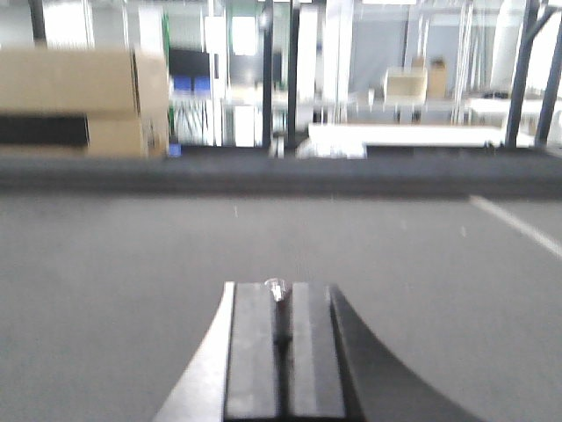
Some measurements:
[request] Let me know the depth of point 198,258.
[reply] 604 millimetres.
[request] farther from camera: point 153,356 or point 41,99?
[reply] Point 41,99.
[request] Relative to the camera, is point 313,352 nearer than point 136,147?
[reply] Yes.
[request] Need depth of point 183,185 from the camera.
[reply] 911 millimetres.
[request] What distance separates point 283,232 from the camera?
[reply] 698 millimetres.
